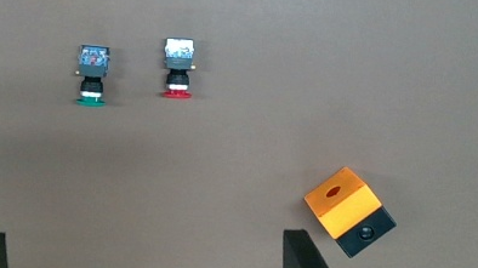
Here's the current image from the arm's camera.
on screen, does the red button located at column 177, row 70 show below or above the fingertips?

above

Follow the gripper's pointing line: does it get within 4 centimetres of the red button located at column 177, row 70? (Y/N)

Y

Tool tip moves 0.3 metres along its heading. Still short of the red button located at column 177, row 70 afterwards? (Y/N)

Y

